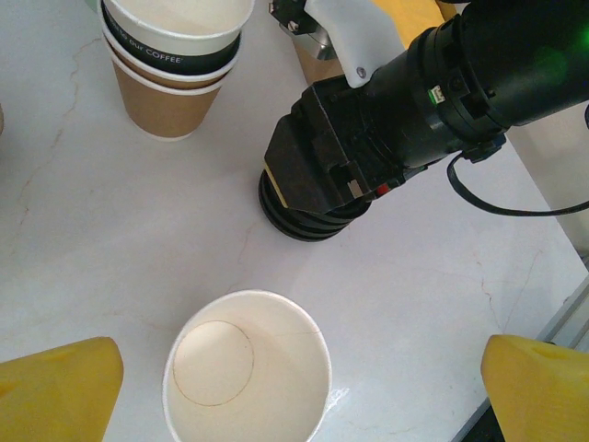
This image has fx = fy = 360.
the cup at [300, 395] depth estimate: 20.3 centimetres
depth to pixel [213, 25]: 19.7 centimetres
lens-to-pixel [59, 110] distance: 28.3 centimetres
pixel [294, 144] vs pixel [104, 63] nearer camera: pixel [294, 144]
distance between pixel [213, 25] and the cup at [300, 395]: 21.1 centimetres
